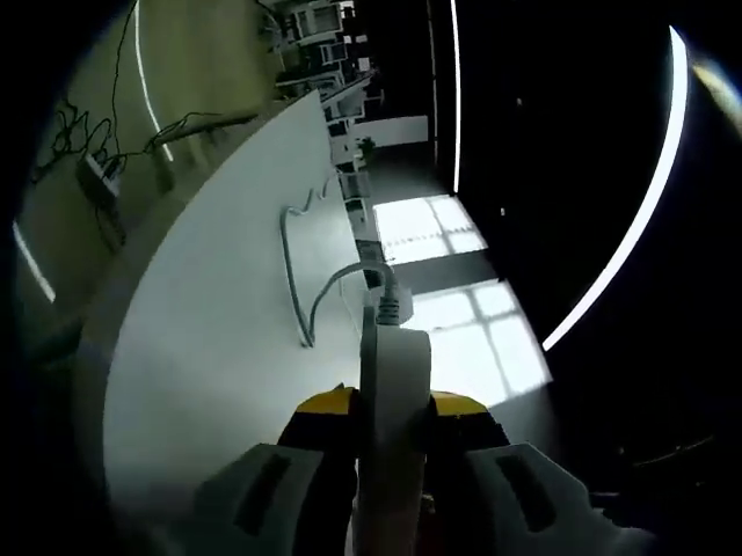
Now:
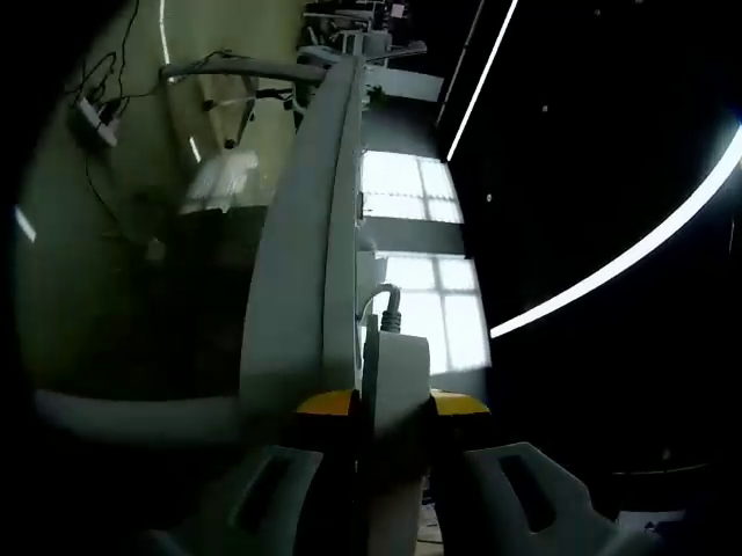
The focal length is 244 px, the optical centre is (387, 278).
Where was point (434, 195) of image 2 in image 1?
[452, 229]
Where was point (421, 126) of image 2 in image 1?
[423, 168]
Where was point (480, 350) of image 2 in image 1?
[537, 367]
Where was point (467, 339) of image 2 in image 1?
[521, 361]
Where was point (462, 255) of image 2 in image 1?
[494, 279]
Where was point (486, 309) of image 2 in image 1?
[533, 325]
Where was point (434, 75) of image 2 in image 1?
[417, 115]
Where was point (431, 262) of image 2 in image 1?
[466, 294]
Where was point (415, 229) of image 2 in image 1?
[442, 267]
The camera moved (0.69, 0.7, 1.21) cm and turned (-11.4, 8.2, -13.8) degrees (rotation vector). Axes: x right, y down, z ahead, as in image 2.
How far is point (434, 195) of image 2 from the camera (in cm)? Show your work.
Same point in image 1: (452, 229)
Lens distortion: small
Without the rotation = (452, 229) rotated by (11.4, -8.2, 13.8) degrees = (434, 192)
Disparity in y = 192 − 195 = -3 px, too small to triangulate
Depth ≈ 404.0 cm
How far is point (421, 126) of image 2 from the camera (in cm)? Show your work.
Same point in image 1: (423, 168)
Lens distortion: too large to triangulate
Depth ≈ 506.1 cm
